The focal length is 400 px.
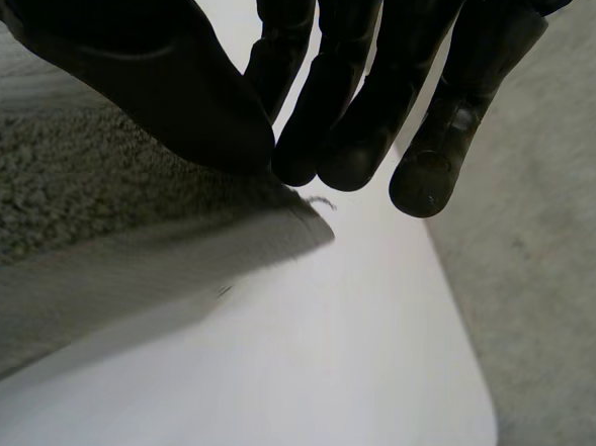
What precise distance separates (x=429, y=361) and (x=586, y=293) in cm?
21.4

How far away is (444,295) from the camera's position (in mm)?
567

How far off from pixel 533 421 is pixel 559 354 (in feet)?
0.350

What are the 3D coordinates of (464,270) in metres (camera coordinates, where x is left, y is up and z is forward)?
(-0.238, -0.068, 0.571)

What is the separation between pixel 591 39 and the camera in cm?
45.4

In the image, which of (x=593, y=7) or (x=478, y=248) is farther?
(x=478, y=248)

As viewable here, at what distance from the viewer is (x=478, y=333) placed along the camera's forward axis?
0.573 metres

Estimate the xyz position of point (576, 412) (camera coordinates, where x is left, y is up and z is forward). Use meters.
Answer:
(-0.360, -0.245, 0.518)

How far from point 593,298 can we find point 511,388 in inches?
6.61

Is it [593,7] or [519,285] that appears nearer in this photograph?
[593,7]

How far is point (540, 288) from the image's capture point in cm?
52.0

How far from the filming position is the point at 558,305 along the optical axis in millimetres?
512

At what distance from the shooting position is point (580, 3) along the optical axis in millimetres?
454

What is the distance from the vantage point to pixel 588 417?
0.511 metres

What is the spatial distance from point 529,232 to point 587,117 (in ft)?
0.493

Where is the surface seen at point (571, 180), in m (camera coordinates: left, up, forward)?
(-0.333, 0.052, 0.484)

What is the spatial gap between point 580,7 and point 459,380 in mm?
473

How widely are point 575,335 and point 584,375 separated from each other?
0.053 meters

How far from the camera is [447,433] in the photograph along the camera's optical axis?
0.459 metres

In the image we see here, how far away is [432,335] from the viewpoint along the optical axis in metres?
0.507
